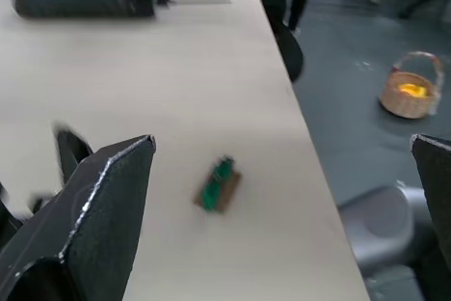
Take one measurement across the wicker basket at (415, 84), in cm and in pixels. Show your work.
Physical size ≈ 18.7 cm
Endpoints: (389, 76), (440, 93)
Size in the image = sqrt((440 - 389)^2 + (93 - 76)^2) = 54 px
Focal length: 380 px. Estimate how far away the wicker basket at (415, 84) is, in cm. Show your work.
Distance = focal length * physical size / size in the image = 380 * 18.7 / 54 = 131.6 cm
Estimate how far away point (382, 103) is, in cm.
141.9
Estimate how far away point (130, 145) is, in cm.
8.8
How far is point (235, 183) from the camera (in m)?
0.307
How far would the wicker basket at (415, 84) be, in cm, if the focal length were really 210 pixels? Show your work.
Distance = focal length * physical size / size in the image = 210 * 18.7 / 54 = 72.7 cm
